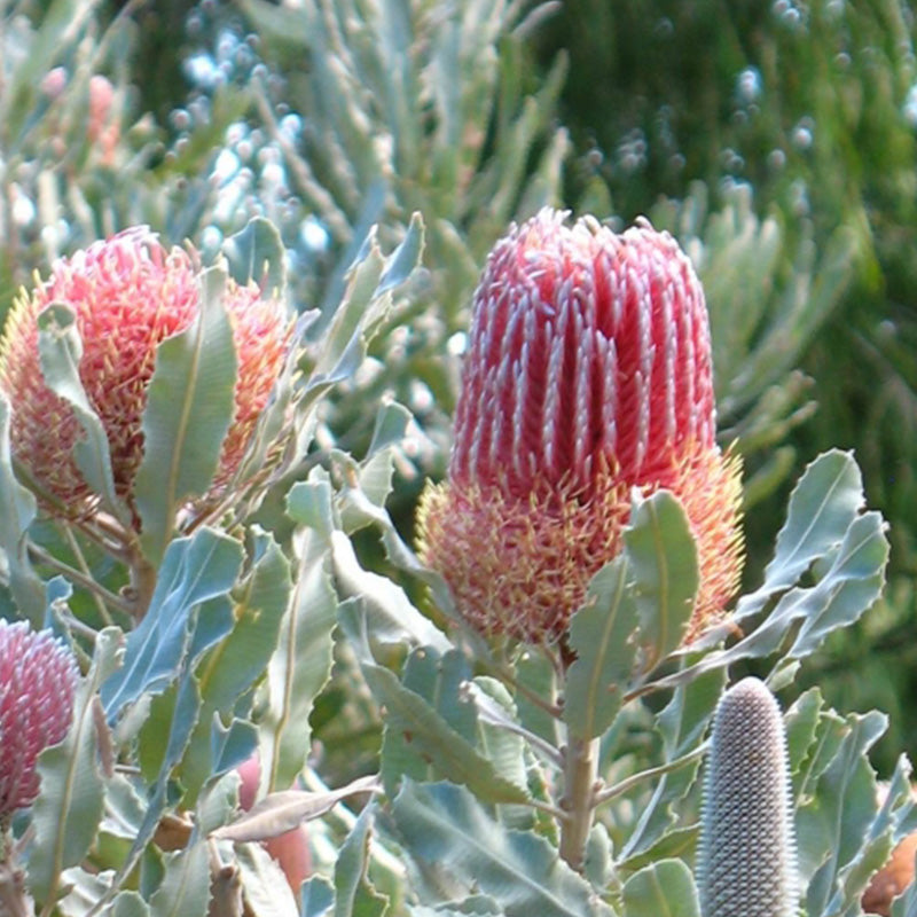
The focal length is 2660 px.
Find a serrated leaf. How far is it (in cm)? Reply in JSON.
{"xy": [300, 641], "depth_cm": 78.1}
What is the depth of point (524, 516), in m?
0.79
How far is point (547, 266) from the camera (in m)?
0.79
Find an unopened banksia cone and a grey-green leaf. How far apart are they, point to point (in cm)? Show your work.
Unopened banksia cone: at (577, 426), depth ≈ 78.7 cm
Grey-green leaf: at (185, 416), depth ≈ 76.8 cm
Gap in the image plane ≈ 11.4 cm
Depth gap = 78.7 - 76.8 = 1.9 cm
Total distance = sqrt(gap in the image plane^2 + depth gap^2) = sqrt(11.4^2 + 1.9^2) = 11.6 cm
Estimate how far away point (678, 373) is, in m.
0.79
